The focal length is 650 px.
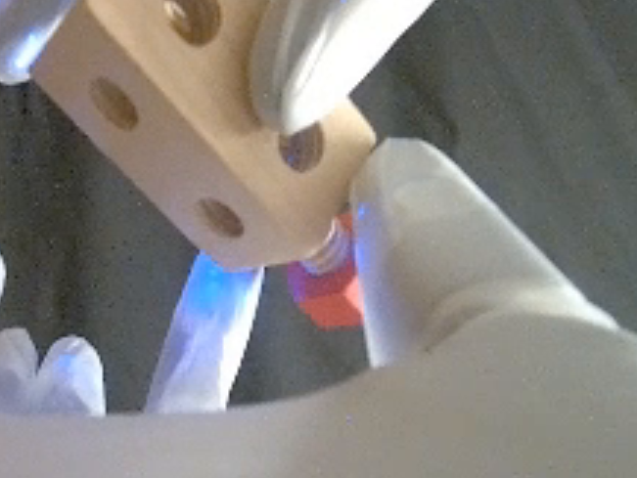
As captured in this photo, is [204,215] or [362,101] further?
[362,101]

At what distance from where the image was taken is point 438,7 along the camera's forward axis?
0.803 m

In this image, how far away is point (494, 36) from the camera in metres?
0.846

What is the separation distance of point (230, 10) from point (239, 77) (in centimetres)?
1.1

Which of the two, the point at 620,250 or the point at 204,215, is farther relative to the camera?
the point at 620,250

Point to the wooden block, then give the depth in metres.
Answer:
[195,74], 0.121 metres

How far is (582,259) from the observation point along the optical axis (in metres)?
0.908

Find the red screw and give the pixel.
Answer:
[327, 271]

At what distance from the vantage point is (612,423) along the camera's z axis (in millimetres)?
73

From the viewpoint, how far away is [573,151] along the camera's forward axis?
0.904m

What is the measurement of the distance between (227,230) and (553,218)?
79.3 centimetres

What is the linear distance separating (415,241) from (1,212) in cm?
50.8

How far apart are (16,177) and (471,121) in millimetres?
502

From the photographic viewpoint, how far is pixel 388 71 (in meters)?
0.765

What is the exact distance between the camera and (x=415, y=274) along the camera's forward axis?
10.0 cm

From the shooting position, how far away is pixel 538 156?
874mm

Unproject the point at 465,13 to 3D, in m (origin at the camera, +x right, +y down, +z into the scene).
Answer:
(0.138, -0.215, 0.824)

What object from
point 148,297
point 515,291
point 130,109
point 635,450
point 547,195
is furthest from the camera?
point 547,195

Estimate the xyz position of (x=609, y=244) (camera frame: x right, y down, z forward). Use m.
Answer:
(0.325, 0.017, 0.932)
